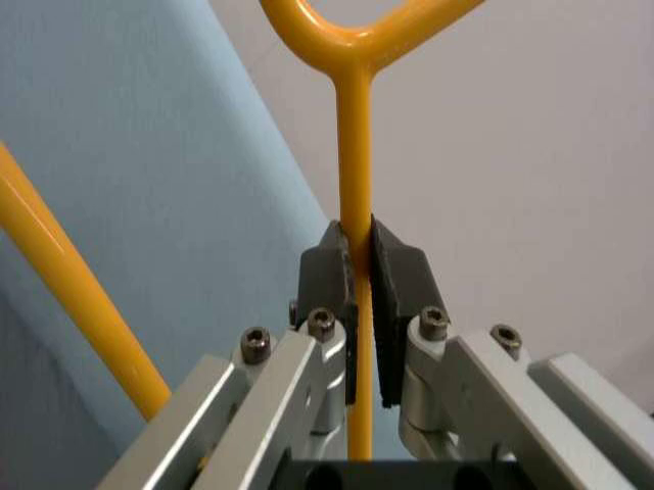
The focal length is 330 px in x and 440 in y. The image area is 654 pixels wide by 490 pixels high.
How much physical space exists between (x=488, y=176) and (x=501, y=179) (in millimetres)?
20

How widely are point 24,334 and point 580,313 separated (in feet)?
2.775

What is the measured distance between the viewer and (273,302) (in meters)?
0.452

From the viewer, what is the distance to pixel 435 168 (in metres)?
0.554

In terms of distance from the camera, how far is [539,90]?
519mm

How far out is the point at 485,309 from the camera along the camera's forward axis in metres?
0.577

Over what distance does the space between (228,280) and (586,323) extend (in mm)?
592

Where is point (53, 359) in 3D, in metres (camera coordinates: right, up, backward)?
(-0.371, -0.116, -0.451)

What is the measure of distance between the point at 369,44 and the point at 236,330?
0.394 meters

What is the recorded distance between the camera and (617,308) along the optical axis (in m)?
0.554

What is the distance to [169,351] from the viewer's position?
457mm

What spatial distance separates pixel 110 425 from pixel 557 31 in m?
0.794

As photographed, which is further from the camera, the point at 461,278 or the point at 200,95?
the point at 461,278

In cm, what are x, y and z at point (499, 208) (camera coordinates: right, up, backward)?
(29.3, 4.8, -55.2)

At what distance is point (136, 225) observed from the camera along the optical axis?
443 millimetres

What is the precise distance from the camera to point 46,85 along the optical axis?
1.404ft

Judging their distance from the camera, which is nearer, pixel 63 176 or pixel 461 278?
pixel 63 176

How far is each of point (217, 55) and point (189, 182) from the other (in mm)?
136

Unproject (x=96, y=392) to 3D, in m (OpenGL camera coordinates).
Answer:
(-0.318, -0.153, -0.460)

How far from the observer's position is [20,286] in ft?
1.460
